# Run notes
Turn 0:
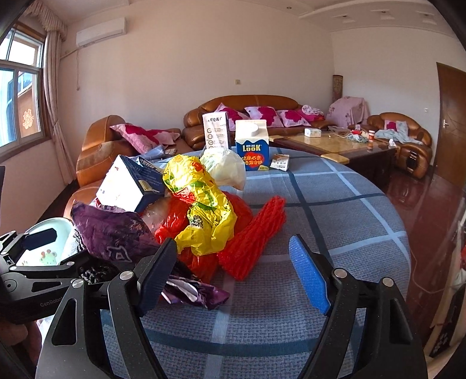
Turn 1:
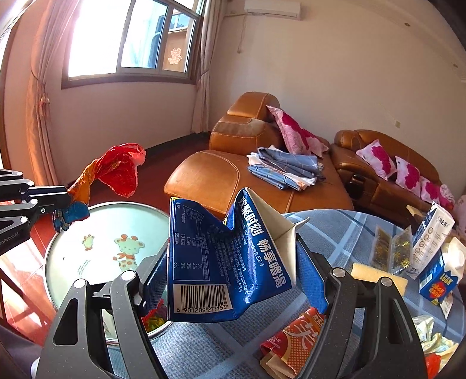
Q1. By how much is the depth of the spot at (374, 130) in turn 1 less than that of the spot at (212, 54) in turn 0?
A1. 0.370 meters

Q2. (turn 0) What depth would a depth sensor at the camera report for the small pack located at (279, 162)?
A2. 0.387 meters

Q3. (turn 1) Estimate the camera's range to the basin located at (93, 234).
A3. 0.233 meters

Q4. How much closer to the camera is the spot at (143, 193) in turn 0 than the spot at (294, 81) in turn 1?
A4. 1.866 meters

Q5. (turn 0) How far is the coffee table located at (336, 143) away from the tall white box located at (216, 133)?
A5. 1.240 meters

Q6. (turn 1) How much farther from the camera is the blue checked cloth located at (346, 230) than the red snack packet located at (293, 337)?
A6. 0.159 meters

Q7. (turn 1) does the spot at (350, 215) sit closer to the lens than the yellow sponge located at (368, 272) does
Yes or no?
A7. No

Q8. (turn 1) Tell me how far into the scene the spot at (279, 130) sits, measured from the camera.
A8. 1.389 meters

